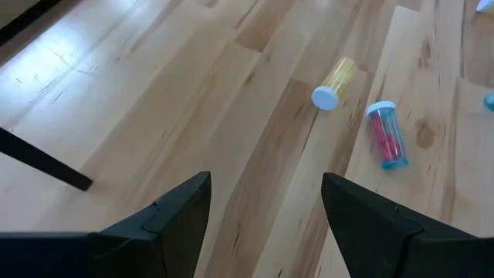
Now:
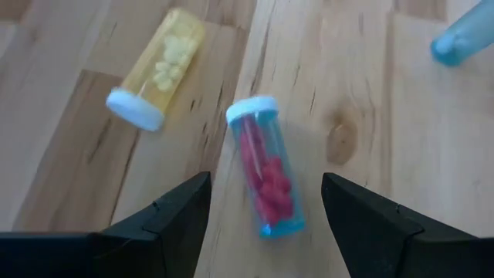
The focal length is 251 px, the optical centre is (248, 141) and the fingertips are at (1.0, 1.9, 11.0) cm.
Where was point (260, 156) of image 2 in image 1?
[384, 130]
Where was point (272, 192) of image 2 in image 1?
[390, 145]
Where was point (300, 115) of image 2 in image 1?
[402, 120]
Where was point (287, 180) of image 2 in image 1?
[398, 143]
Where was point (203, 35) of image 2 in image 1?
[354, 72]
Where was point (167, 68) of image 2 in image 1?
[335, 84]
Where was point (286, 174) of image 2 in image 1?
[397, 141]
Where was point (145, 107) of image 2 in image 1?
[335, 95]
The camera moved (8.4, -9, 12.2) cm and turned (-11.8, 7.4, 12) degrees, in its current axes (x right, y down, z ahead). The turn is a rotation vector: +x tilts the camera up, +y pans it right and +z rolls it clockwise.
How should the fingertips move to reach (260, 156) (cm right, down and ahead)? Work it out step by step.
In image 1: (384, 130)
Lens distortion: small
Corrected for the turn = (384, 130) rotated by (11.8, -7.4, -12) degrees = (339, 55)
Parallax in y = 55 - 156 = -101 px
Pixels from centre = 55 - 141 = -86 px
Depth = (focal length · move down - pixels from centre · move ahead) / parallax = (251 · (-9) - (-86) · 12.2) / (-101) = (-2259 - (-1049.2)) / (-101) = -1209.8 / (-101) = 12.0 cm
Right of the camera = (x - centre x) · depth / focal length = (260 - 248) · 12.0 / 251 = 0.6 cm
Down from the camera = (y - centre y) · depth / focal length = (156 - 141) · 12.0 / 251 = 0.7 cm
From the fingertips = (right, down, depth) - fingertips = (0.6, 0.7, 12.0) - (1.0, 1.9, 11.0) = (-0.4, -1.2, 1.0) cm
Would the fingertips close on that exact spot? maybe
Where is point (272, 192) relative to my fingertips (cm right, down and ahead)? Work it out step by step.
In image 1: (390, 145)
Lens distortion: small
Corrected for the turn = (390, 145) rotated by (11.8, -7.4, -12) degrees = (346, 69)
Parallax in y = 69 - 192 = -123 px
Pixels from centre = 69 - 141 = -72 px
Depth = (focal length · move down - pixels from centre · move ahead) / parallax = (251 · (-9) - (-72) · 12.2) / (-123) = (-2259 - (-878.4)) / (-123) = -1380.6 / (-123) = 11.2 cm
Right of the camera = (x - centre x) · depth / focal length = (272 - 248) · 11.2 / 251 = 1.1 cm
Down from the camera = (y - centre y) · depth / focal length = (192 - 141) · 11.2 / 251 = 2.3 cm
From the fingertips = (right, down, depth) - fingertips = (1.1, 2.3, 11.2) - (1.0, 1.9, 11.0) = (0.1, 0.4, 0.2) cm
Would the fingertips close on that exact spot? yes
